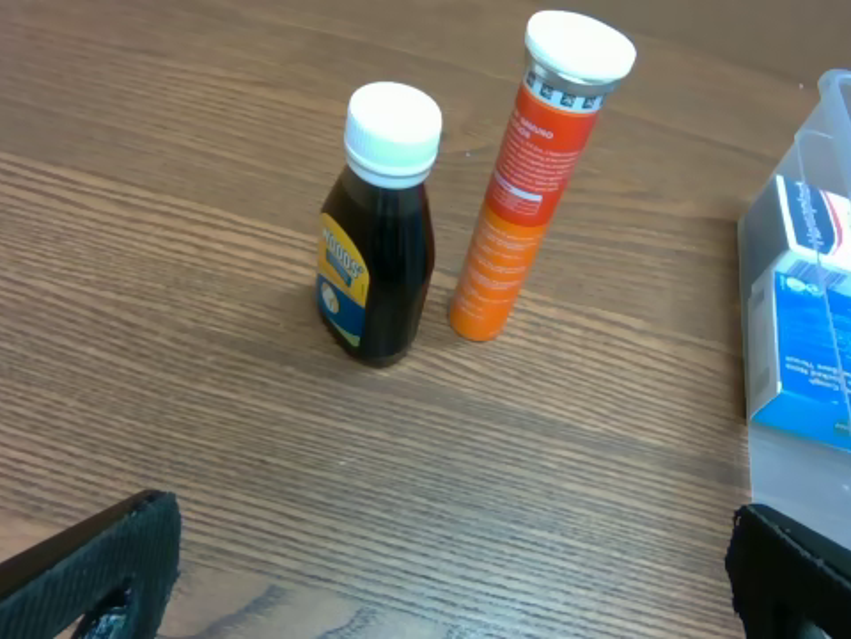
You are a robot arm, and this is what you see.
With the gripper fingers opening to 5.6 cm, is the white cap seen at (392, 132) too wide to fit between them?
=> No
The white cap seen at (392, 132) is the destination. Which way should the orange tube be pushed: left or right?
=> Left
